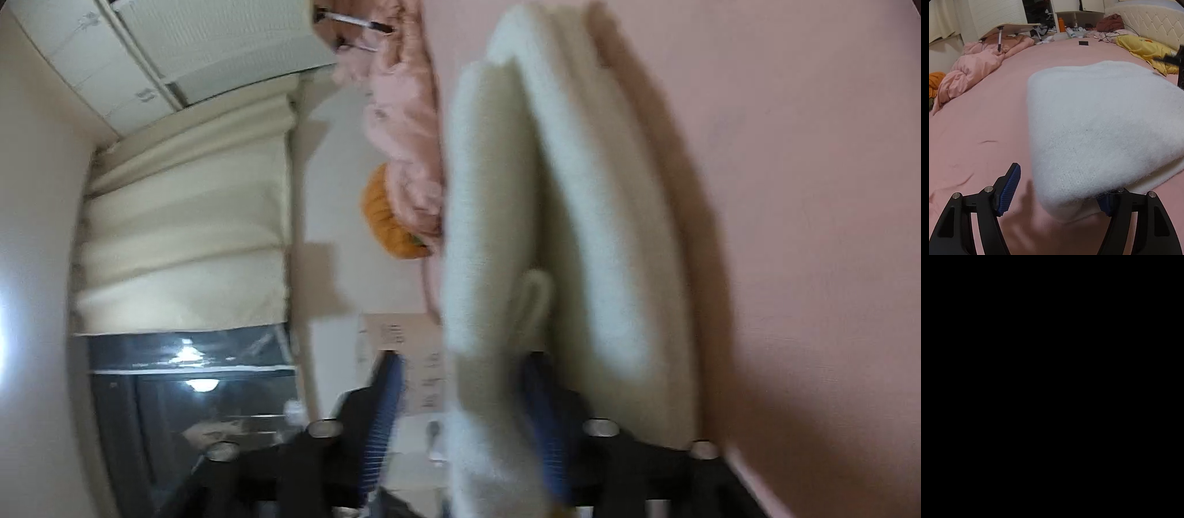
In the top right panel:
Based on this photo, what's the distance between the crumpled pink duvet at [975, 66] and the white fuzzy knit sweater at [1102, 125]?
A: 0.630 m B: 1.049 m C: 1.748 m
A
Quick one: depth of the white fuzzy knit sweater at [1102, 125]?
A: 0.086 m B: 0.151 m
A
Please verify whether the lens is less than 1 m from pixel [1027, 52].
A: Yes B: No
A
For the log: distance between pixel [1007, 86] and the pink bed sheet at [971, 137]?
A: 0.199 m B: 0.096 m
A
